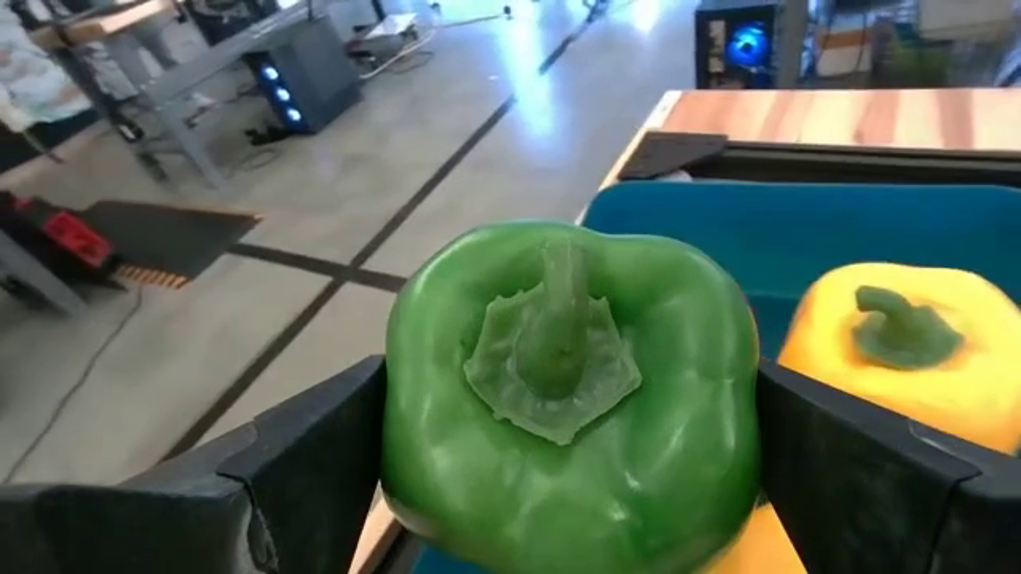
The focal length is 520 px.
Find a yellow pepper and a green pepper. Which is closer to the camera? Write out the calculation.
Yellow pepper: at (886, 351), depth ≈ 15.3 cm
Green pepper: at (567, 393), depth ≈ 8.8 cm
Compare the depths: 8.8 < 15.3
Closer to the camera: green pepper
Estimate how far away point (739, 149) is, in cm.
34.0
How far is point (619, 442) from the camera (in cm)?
8.6
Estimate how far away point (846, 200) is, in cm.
22.3
